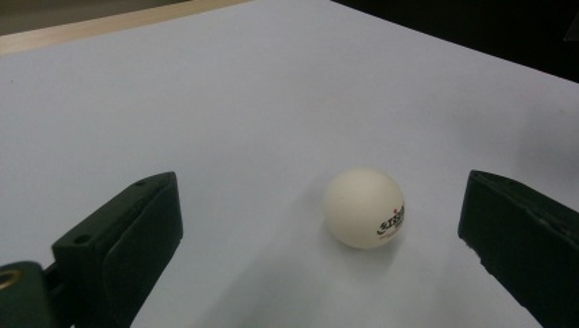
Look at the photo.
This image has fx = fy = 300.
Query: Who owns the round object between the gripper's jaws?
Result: Can't tell from the photo
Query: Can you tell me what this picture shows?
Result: A white ping-pong ball with dark printing rests on a pale, flat surface between two dark gripper jaws.
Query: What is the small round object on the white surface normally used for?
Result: Playing table tennis
Query: what is distance of point <226, 246> to the camera
Measure in meters. Digits only.
Result: 0.150
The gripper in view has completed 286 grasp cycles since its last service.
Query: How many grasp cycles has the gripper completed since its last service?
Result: The gripper has completed 286 grasp cycles since its last service.
